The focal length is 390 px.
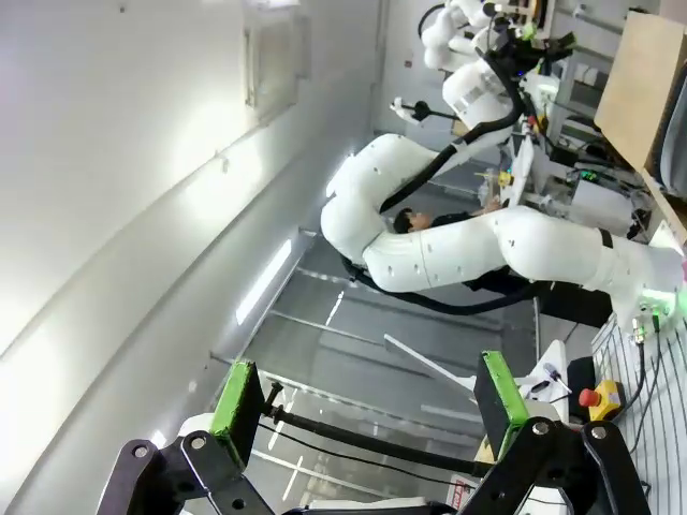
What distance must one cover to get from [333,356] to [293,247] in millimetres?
1152

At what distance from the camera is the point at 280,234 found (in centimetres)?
356.3

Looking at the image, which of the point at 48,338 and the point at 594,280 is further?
the point at 48,338

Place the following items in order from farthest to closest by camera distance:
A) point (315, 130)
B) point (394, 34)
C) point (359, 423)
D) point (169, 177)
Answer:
1. point (394, 34)
2. point (315, 130)
3. point (359, 423)
4. point (169, 177)

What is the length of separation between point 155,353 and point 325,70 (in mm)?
2947

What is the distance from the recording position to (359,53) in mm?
4176

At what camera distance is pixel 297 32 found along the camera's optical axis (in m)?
2.83

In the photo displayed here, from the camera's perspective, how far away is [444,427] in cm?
309.0

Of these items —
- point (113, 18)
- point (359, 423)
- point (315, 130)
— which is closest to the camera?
point (113, 18)

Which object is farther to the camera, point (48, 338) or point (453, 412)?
point (453, 412)

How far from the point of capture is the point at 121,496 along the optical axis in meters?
0.07

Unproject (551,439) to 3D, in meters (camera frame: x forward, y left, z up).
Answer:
(0.088, -0.056, -0.047)

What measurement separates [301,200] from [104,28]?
264.0 cm

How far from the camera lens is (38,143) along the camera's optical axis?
1170 millimetres

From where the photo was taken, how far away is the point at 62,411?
5.063ft

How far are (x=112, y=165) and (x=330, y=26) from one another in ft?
8.86

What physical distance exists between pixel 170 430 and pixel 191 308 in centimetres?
93.6

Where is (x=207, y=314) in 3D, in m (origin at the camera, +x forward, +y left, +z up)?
(2.759, 0.992, -0.364)

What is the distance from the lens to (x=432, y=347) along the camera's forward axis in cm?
365.4

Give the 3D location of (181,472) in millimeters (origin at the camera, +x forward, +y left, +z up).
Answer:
(91, 44, -57)

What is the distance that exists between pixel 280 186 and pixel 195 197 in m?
1.17

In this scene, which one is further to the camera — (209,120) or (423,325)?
(423,325)

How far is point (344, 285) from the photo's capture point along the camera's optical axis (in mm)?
4103
